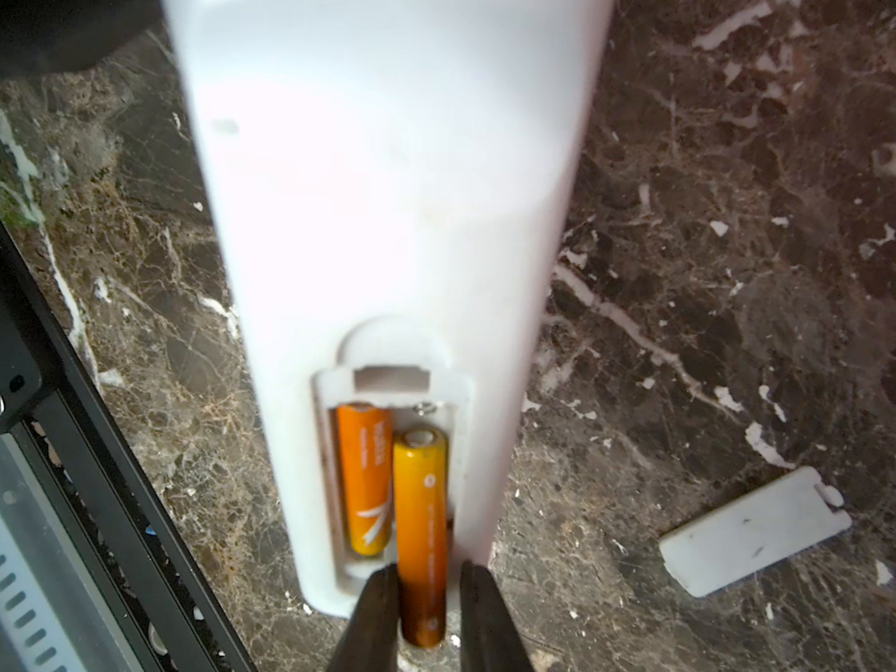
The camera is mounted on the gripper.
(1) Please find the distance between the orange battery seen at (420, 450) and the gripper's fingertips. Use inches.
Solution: Looks like 1.5 in.
